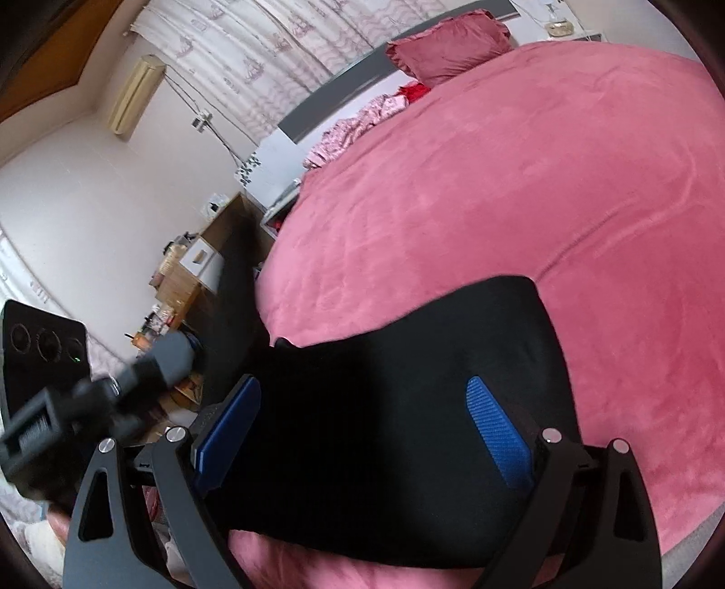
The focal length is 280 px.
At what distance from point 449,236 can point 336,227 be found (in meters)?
0.302

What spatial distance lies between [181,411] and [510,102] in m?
1.985

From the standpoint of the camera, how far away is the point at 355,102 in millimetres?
1431

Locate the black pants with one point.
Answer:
(408, 422)

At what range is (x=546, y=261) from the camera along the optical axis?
200 millimetres

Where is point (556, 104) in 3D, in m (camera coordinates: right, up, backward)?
(0.357, 0.365, -0.316)

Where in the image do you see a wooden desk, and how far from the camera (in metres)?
(177, 286), 1.430 metres

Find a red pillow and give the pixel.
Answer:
(449,45)

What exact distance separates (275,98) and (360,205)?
1.602m

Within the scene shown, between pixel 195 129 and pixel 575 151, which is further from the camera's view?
pixel 195 129

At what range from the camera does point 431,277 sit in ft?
0.925

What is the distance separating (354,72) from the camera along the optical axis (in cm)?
129.5

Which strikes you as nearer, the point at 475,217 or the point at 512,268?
the point at 512,268

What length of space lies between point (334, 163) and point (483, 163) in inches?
38.37

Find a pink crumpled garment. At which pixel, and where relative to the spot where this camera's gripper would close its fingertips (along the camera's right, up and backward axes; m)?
(358, 123), offset (-0.023, 1.027, -1.175)

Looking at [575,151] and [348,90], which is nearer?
[575,151]

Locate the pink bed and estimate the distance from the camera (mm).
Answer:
(521, 190), 262 mm

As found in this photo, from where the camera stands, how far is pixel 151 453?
5.4cm

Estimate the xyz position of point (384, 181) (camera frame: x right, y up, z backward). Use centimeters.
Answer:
(4.7, 25.4, -54.4)

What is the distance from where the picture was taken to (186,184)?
1.924m

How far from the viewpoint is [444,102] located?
74.4 cm

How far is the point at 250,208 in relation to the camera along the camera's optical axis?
2125mm
